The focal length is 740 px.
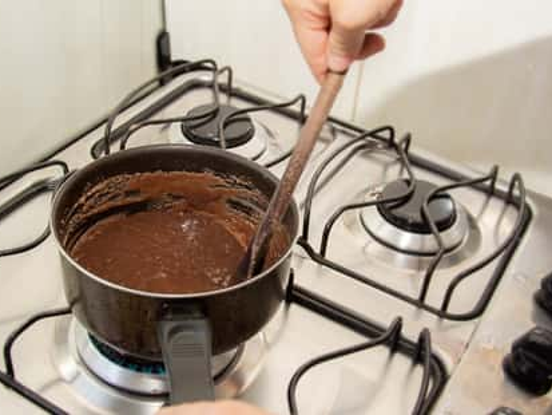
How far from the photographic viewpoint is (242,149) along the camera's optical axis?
0.75m

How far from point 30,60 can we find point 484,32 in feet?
1.53

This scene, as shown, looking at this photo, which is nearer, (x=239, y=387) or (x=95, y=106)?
(x=239, y=387)

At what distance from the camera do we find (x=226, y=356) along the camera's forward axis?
572 mm

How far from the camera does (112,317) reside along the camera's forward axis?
18.2 inches

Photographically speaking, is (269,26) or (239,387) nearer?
(239,387)

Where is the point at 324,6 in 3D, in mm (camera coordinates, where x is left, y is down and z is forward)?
(-37, -154, 564)

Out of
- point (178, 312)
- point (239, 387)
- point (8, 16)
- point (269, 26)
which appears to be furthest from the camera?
point (269, 26)

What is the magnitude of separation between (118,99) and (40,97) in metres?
0.14

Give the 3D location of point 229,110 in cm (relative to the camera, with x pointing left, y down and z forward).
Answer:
(5, -10, 79)

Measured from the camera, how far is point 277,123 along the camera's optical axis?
32.7 inches

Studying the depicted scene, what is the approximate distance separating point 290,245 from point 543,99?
0.39 metres

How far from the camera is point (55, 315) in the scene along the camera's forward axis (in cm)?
57

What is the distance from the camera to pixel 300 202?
722 mm

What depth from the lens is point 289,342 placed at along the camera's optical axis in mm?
600

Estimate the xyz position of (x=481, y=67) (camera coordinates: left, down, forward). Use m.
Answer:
(-0.21, -0.14, 0.78)

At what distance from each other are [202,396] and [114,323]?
7cm

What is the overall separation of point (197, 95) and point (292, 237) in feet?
1.29

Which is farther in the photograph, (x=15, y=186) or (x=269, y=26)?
(x=269, y=26)

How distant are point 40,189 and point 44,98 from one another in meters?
0.13

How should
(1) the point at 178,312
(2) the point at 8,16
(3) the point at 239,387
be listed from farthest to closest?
(2) the point at 8,16
(3) the point at 239,387
(1) the point at 178,312

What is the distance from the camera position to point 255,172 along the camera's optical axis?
22.4 inches

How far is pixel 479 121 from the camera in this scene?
0.81 m
